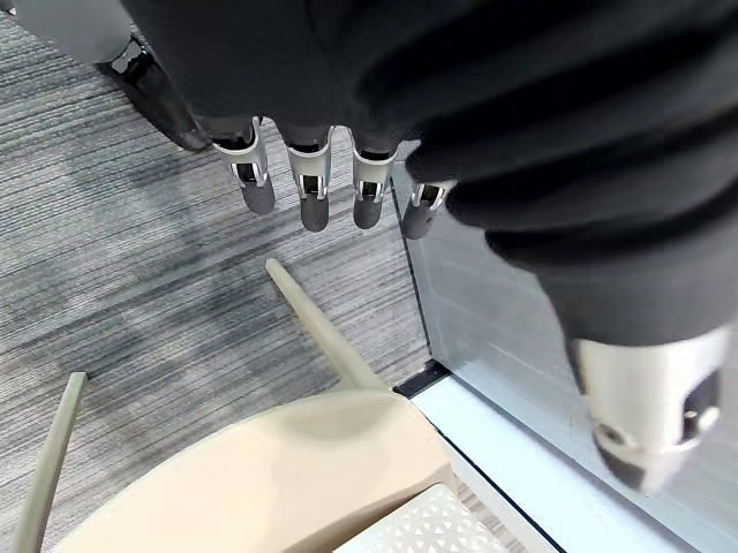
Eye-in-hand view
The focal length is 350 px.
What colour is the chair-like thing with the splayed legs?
Cream / beige
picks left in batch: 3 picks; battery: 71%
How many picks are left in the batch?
There are 3 picks left in the batch.
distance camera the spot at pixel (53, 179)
47.5 cm
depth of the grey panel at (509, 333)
63.4 cm
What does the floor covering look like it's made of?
Carpet, likely woven fibre
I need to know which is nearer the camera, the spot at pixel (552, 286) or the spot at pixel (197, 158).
the spot at pixel (552, 286)
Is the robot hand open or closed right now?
Open, fingers extended
